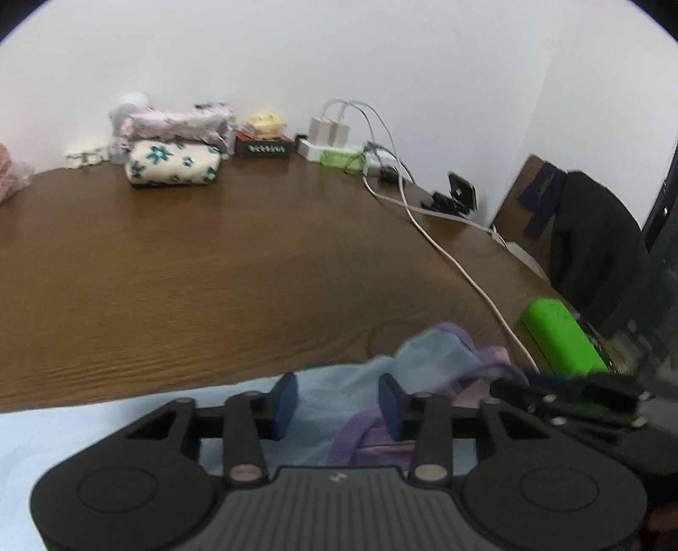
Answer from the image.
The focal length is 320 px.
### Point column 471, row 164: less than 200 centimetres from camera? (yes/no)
Yes.

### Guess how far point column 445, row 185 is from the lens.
95.1 centimetres.

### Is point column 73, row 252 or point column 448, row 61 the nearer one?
Point column 73, row 252.

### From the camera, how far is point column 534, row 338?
30.0 centimetres.

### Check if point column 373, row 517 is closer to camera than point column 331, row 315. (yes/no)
Yes.

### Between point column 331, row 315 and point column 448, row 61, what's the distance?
84.6 centimetres.

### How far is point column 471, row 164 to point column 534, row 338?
86.2 centimetres.

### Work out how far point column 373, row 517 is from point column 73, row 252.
34.5 centimetres.

